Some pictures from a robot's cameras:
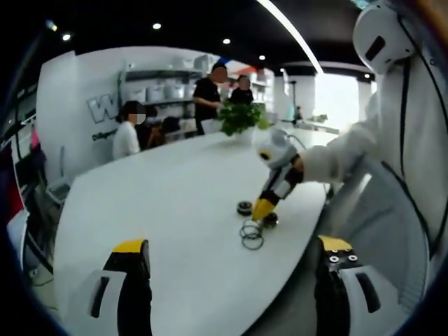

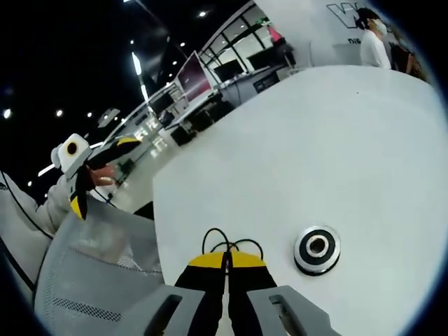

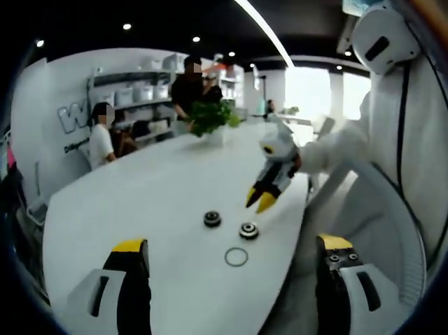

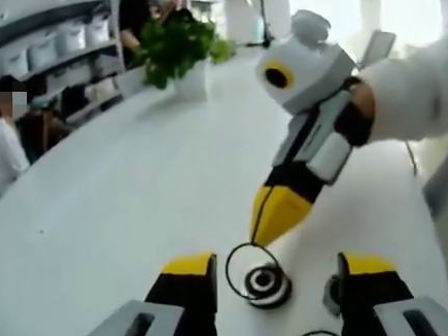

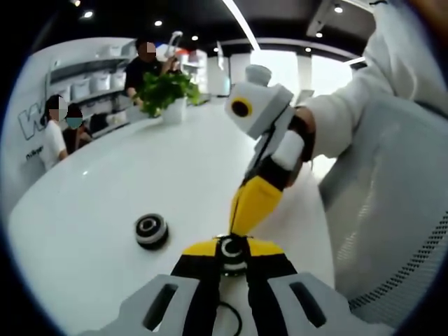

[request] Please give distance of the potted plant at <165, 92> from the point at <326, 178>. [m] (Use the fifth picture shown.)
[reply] 0.709 metres
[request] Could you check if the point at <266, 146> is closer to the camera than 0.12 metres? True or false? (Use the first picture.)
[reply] false
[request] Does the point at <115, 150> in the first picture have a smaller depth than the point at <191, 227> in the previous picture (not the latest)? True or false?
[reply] false
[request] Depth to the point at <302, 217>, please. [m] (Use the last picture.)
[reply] 0.164 metres
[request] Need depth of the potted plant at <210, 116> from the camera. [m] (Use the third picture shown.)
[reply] 0.834 metres
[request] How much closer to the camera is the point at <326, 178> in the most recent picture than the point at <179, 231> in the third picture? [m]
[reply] 0.104 metres
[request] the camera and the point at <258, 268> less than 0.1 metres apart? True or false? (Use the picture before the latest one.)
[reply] false
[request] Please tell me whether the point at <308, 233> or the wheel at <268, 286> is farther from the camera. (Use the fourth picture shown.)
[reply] the point at <308, 233>
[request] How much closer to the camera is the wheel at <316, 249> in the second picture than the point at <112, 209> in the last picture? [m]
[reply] 0.086 metres
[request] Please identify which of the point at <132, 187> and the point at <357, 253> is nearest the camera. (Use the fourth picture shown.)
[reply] the point at <357, 253>
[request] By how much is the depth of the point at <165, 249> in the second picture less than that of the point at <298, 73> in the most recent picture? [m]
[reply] 3.568 metres
